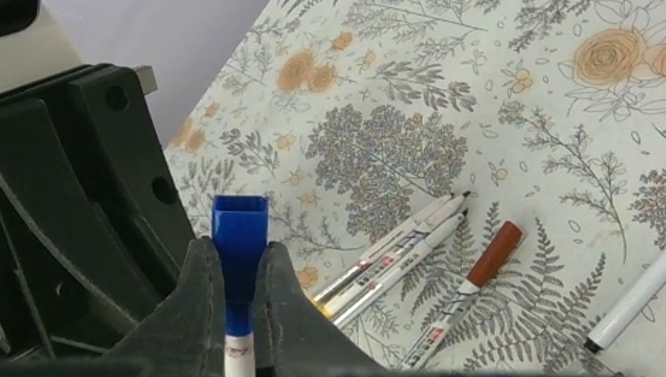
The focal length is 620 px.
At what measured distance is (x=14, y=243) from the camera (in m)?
0.174

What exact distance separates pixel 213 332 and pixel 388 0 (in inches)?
19.34

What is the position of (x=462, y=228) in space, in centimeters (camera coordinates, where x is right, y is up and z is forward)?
(8.1, -2.6, 40.7)

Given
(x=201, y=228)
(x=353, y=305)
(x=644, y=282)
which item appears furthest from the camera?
(x=201, y=228)

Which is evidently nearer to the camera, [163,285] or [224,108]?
[163,285]

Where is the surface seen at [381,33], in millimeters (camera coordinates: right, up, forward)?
(39, 131, 529)

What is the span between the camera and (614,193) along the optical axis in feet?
1.178

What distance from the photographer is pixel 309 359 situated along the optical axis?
81 millimetres

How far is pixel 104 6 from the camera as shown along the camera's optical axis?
62.0cm

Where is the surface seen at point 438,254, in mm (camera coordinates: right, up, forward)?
(66, -42, 410)

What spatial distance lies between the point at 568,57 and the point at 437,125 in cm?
9.4

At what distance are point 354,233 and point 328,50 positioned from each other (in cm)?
19.2

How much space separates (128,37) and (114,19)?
0.085 ft

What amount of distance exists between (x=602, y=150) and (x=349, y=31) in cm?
26.0

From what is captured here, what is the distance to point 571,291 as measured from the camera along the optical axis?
35.1 cm

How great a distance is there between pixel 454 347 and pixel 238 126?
0.323m

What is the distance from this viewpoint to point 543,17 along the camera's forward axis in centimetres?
43.4

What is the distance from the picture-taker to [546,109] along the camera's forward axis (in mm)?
404

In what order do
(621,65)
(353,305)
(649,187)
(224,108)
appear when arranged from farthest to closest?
1. (224,108)
2. (353,305)
3. (621,65)
4. (649,187)

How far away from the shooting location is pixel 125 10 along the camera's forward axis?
24.93 inches

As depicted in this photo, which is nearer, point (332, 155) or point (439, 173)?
point (439, 173)

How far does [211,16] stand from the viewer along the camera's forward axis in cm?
68.9

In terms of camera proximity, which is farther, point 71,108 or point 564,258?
point 564,258
